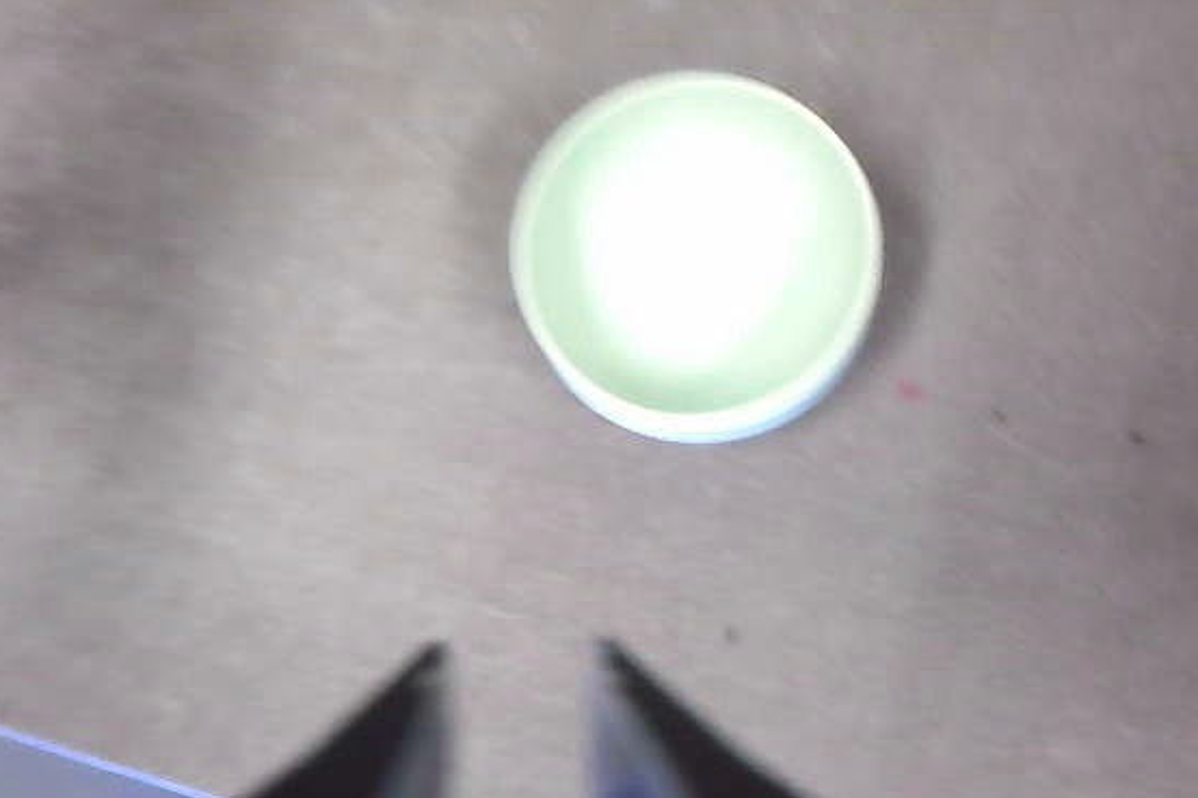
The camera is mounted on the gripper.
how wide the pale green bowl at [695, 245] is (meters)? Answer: roughly 0.137 meters
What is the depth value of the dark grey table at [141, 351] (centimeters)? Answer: 50.4 centimeters or so.
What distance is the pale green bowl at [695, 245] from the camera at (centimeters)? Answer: That's 45.4 centimeters.
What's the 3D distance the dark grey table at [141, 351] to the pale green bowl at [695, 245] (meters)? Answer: Estimated: 0.285 meters.
